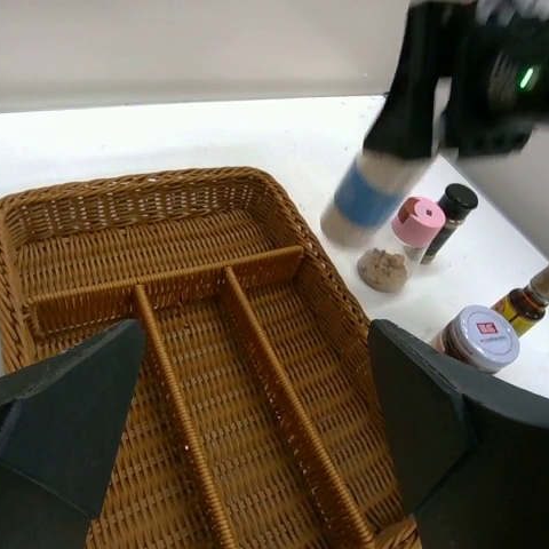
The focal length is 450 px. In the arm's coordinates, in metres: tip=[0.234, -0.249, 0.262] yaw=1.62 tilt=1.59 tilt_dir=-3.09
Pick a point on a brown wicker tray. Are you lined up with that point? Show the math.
Brown wicker tray: at (254, 446)
Going straight down, the gripper lands at: (174, 509)
Offset right in the picture ≈ 0.060 m
Offset up in the picture ≈ 0.052 m
Picture right, in the arm's axes = (cos(yaw), sin(yaw)) = (cos(1.62), sin(1.62)) = (-0.049, 0.999)
Picture up, in the arm's axes = (-sin(yaw), cos(yaw)) = (-0.999, -0.049)
Move = offset right * picture right + offset up * picture up = 0.060 * (-0.049, 0.999) + 0.052 * (-0.999, -0.049) = (-0.055, 0.057) m
New position = tip + move = (0.234, -0.249) + (-0.055, 0.057) = (0.179, -0.192) m
Distance to move = sqrt((-0.055)^2 + 0.057^2) = 0.079 m
Lined up (within 0.02 m)? 0.079 >= 0.02, so no
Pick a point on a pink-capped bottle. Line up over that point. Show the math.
Pink-capped bottle: at (386, 265)
Going straight down, the gripper lands at: (174, 509)
Offset right in the picture ≈ 0.200 m
Offset up in the picture ≈ 0.257 m
Picture right, in the arm's axes = (cos(yaw), sin(yaw)) = (cos(1.62), sin(1.62)) = (-0.049, 0.999)
Picture up, in the arm's axes = (-sin(yaw), cos(yaw)) = (-0.999, -0.049)
Move = offset right * picture right + offset up * picture up = 0.200 * (-0.049, 0.999) + 0.257 * (-0.999, -0.049) = (-0.267, 0.187) m
New position = tip + move = (0.234, -0.249) + (-0.267, 0.187) = (-0.033, -0.062) m
Distance to move = sqrt((-0.267)^2 + 0.187^2) = 0.326 m
Lined up to begin with (within 0.02 m)? 0.326 >= 0.02, so no
